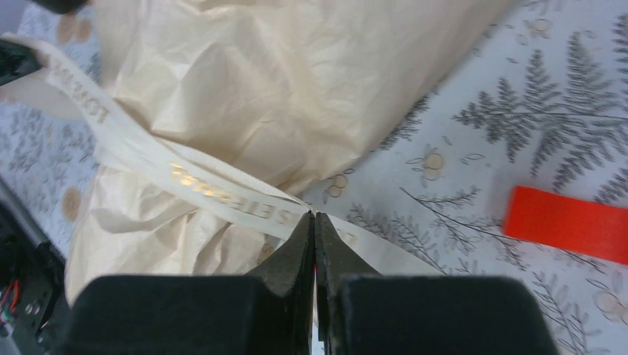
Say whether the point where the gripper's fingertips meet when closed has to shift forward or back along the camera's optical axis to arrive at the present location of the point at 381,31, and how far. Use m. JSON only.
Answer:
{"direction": "back", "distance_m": 0.020}

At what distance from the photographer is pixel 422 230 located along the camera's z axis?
19.0cm

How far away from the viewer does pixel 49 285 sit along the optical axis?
1.149 ft

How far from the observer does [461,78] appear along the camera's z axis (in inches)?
7.36

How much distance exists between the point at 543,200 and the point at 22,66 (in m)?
0.292

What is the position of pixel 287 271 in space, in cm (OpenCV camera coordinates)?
(-0.7, 2.3, 8.0)

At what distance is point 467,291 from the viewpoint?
0.032 m

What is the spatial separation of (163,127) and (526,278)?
204 mm

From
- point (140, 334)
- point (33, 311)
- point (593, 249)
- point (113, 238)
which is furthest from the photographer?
point (33, 311)

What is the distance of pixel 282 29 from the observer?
14.2 cm

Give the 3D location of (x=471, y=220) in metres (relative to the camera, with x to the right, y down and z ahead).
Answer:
(0.087, 0.022, 0.179)

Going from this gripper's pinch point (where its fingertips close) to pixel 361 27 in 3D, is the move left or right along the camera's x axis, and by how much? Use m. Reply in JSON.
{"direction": "right", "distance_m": 0.019}

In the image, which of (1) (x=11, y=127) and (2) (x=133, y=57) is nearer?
(2) (x=133, y=57)

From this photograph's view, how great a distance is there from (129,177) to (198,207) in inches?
1.67

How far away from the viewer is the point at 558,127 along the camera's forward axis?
16.5 centimetres

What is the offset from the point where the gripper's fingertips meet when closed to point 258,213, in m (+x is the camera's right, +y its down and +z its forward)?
(-0.031, -0.001, 0.024)

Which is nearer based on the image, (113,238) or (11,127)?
(113,238)

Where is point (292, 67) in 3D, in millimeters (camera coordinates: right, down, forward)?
(-12, -54, 153)

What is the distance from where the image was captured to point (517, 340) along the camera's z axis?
0.029 meters

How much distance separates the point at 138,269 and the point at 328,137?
14.1 centimetres

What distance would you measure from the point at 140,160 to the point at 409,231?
0.158 meters

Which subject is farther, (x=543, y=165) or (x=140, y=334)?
(x=543, y=165)

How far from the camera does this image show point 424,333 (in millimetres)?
30

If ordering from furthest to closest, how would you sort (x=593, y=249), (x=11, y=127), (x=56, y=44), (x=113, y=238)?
(x=11, y=127), (x=56, y=44), (x=113, y=238), (x=593, y=249)

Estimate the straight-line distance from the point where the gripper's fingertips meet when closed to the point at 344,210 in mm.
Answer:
66

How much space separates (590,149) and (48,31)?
0.571 meters

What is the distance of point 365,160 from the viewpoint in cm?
20.9
